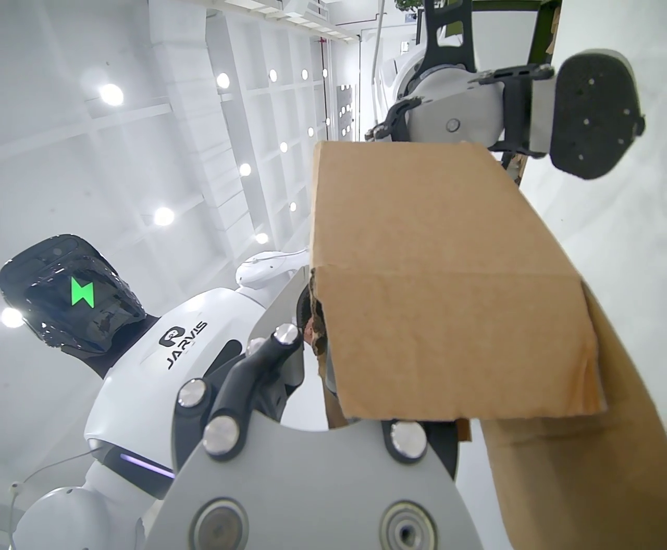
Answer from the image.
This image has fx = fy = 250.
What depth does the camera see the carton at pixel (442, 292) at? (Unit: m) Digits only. 0.066
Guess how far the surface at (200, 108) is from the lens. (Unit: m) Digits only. 3.906
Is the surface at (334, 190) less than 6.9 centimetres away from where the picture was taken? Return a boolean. false
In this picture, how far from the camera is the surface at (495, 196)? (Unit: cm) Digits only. 8.4
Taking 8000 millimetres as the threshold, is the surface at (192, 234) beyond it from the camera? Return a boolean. false
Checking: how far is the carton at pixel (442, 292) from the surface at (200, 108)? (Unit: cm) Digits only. 503.3
